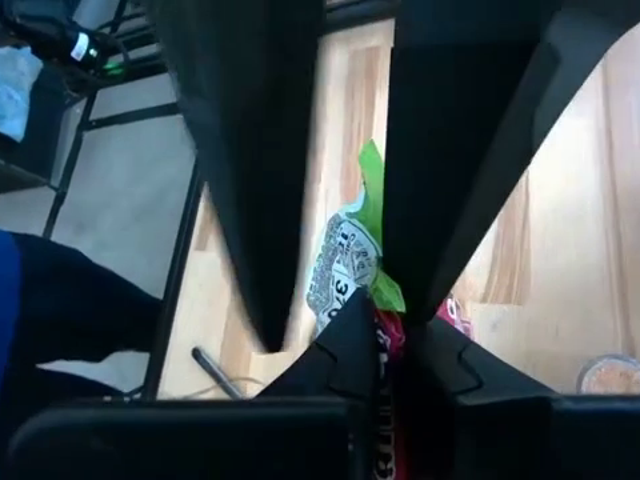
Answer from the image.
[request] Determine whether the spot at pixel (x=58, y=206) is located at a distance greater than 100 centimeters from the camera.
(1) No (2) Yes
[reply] (2) Yes
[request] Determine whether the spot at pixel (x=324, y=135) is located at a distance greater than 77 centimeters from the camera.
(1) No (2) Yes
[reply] (1) No
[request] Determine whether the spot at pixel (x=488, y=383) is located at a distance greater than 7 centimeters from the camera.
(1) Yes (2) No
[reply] (2) No
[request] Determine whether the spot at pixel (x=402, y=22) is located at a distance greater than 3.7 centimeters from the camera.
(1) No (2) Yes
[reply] (2) Yes
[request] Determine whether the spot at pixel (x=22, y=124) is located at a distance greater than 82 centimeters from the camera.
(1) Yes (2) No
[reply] (1) Yes
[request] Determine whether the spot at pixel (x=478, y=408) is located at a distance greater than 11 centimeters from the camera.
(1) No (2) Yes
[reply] (1) No
